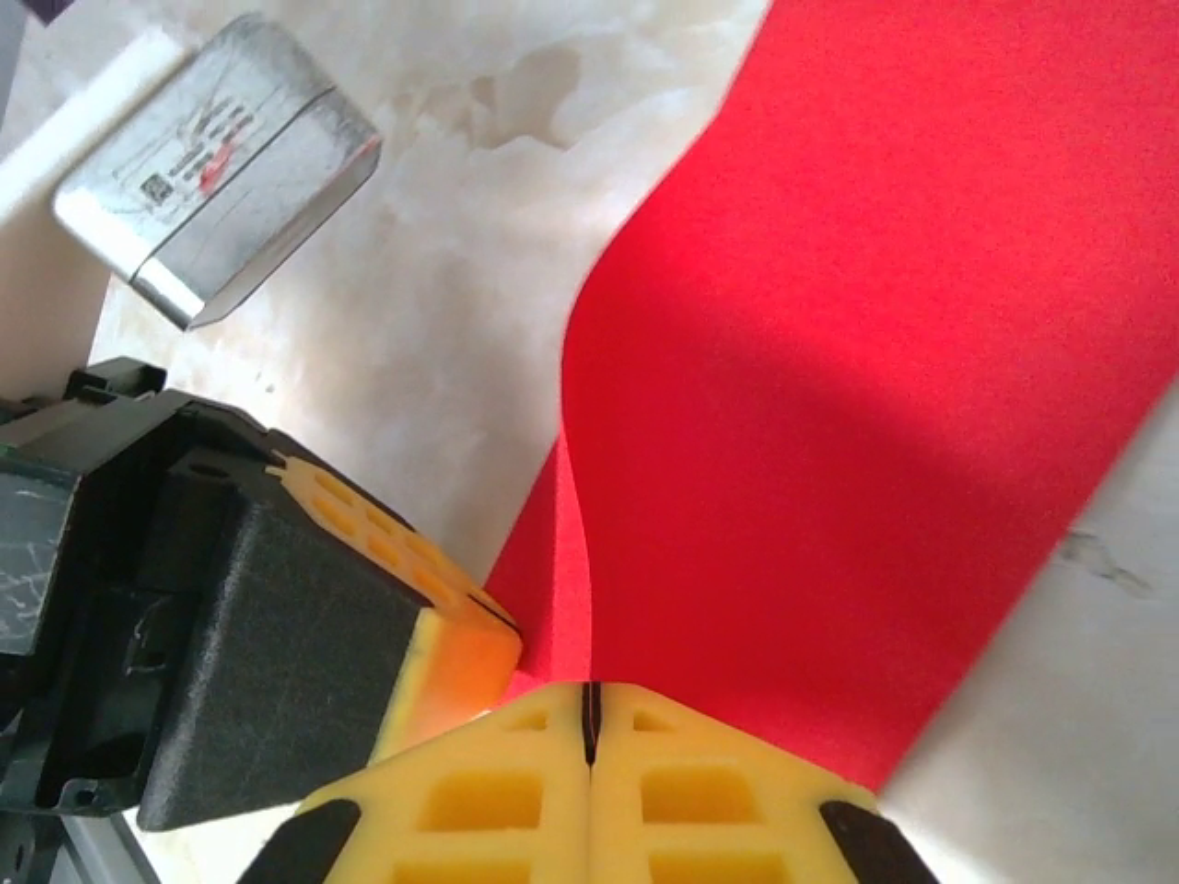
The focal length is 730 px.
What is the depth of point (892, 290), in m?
0.123
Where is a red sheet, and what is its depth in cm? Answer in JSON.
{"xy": [870, 348], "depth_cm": 12.3}
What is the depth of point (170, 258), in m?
0.106
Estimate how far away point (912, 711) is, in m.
0.114
